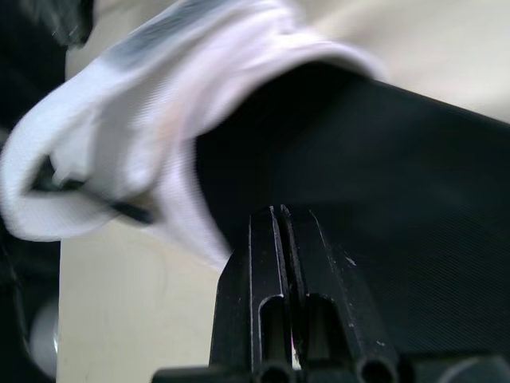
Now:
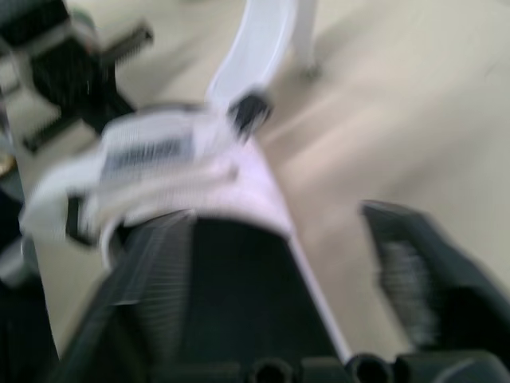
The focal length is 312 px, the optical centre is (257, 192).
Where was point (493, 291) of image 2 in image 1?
on the gripper
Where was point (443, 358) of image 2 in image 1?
on the gripper
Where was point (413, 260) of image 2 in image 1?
on the gripper
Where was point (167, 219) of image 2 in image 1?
on the gripper
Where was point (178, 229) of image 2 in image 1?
on the gripper
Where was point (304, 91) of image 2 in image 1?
out of view
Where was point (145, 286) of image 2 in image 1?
on the gripper
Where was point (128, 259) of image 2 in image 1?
on the gripper
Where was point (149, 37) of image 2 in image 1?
out of view
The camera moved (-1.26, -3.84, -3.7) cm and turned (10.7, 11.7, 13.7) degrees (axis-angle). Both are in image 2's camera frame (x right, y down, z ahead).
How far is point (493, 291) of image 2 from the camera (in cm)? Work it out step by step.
Same point in image 1: it moves with the camera, so can't triangulate
Depth ≈ 6.0 cm
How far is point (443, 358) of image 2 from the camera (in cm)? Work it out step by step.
Same point in image 1: it moves with the camera, so can't triangulate
Depth ≈ 5.5 cm
